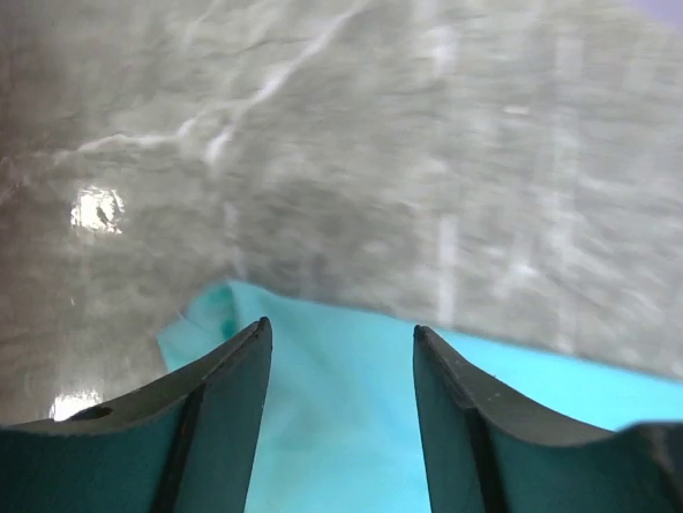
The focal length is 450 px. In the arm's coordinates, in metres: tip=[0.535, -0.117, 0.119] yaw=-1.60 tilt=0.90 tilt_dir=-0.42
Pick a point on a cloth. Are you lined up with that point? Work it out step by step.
Cloth: pixel (339, 485)
Spot straight below the gripper: (268, 301)
Error right in the picture ≈ 0.044 m
Error up in the picture ≈ -0.113 m
Picture right, in the arm's axes = (cos(yaw), sin(yaw)) = (cos(-1.60), sin(-1.60)) = (-0.029, -1.000)
Picture up, in the arm's axes = (-sin(yaw), cos(yaw)) = (1.000, -0.029)
Move = error right × picture right + error up × picture up = 0.044 × (-0.029, -1.000) + (-0.113) × (1.000, -0.029) = (-0.114, -0.041) m
New position = tip + move = (0.535, -0.117) + (-0.114, -0.041) = (0.421, -0.158) m
Length of the move = √((-0.114)² + (-0.041)²) = 0.121 m
Lined up (within 0.02 m)? 0.121 ≥ 0.02, so no
